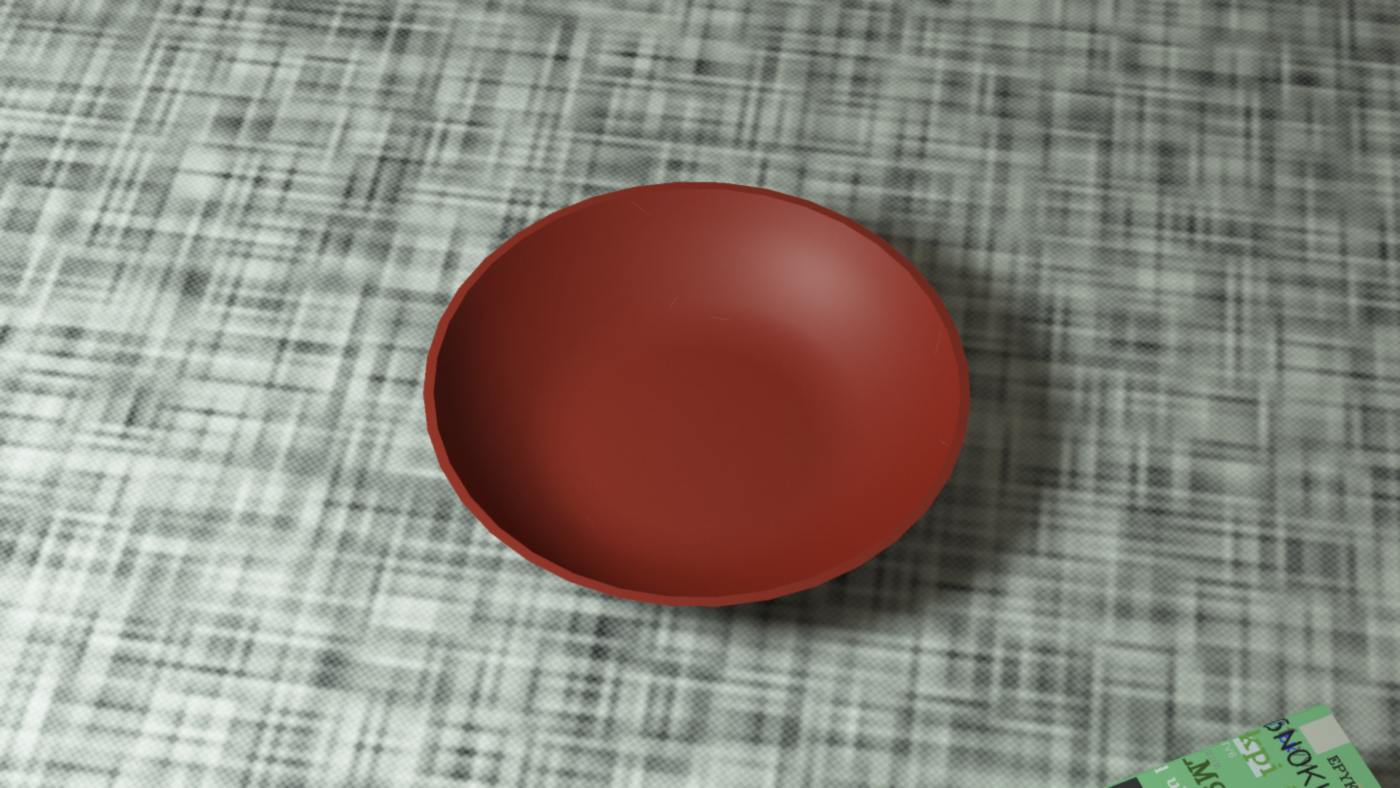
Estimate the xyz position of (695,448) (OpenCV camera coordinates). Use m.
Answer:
(-0.001, 0.016, 0.736)

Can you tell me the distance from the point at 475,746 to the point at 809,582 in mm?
102

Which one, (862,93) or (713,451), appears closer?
(713,451)

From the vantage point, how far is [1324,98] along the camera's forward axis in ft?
2.748

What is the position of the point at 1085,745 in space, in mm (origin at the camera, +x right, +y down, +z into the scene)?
(106, 97, 678)

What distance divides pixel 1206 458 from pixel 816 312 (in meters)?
0.126

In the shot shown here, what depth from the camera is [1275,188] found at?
2.660ft

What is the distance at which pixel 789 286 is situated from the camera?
764 millimetres

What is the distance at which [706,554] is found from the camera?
28.04 inches

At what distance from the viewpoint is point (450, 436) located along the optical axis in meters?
0.710

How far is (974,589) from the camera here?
2.330ft

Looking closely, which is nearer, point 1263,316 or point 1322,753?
point 1322,753

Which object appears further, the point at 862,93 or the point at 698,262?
the point at 862,93

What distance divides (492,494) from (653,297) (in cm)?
9.7

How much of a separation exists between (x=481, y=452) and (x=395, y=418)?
0.140 ft

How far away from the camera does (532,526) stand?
0.703 meters

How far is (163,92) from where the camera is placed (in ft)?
2.740
